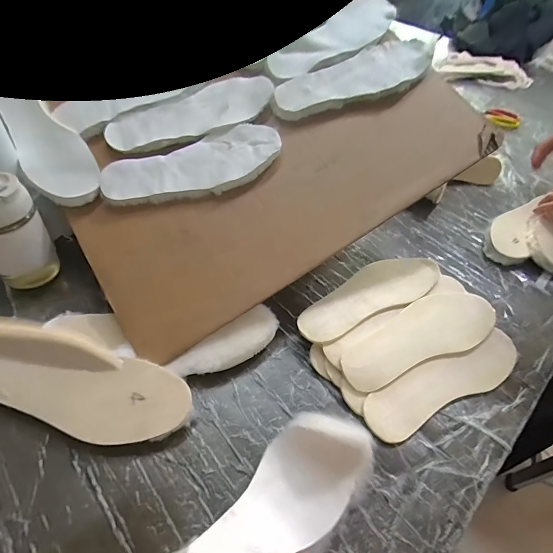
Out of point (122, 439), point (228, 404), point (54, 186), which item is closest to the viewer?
point (122, 439)

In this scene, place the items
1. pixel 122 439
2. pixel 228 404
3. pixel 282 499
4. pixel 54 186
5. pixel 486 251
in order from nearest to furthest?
pixel 282 499 → pixel 122 439 → pixel 228 404 → pixel 54 186 → pixel 486 251

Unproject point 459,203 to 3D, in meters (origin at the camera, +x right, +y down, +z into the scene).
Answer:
(0.386, -0.154, 0.746)

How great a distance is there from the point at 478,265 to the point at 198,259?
0.481 m

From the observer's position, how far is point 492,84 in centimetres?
108.5

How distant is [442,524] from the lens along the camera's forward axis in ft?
1.160

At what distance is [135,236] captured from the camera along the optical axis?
1.554 ft

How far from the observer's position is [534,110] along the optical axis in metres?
1.025

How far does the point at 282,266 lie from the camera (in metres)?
0.480

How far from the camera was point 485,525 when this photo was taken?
112.5 centimetres

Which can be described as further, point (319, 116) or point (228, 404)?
point (319, 116)

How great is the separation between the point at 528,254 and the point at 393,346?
33.0cm

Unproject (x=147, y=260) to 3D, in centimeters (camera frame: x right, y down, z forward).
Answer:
(-17.2, -2.1, 46.9)

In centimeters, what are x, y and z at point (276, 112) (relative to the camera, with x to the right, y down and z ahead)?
(0.0, -24.5, 52.9)

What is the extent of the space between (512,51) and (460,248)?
104.9 cm

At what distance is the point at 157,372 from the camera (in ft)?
1.327

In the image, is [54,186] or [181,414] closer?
[181,414]

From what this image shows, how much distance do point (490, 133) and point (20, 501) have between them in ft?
2.377

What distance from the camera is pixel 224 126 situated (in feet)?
1.709

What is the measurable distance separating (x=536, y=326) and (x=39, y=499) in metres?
0.674

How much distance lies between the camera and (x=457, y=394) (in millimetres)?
450

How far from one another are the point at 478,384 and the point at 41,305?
23.87 inches
